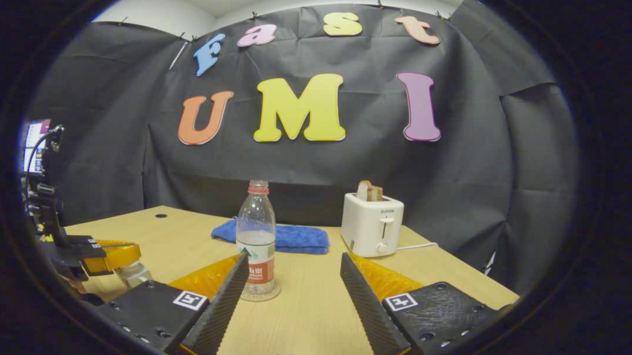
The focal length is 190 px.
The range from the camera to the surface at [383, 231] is 0.41 m.
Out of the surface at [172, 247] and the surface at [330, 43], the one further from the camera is the surface at [330, 43].
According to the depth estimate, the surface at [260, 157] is 0.69 m from the camera.
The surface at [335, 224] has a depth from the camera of 0.69 m.
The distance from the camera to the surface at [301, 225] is 0.71 m.
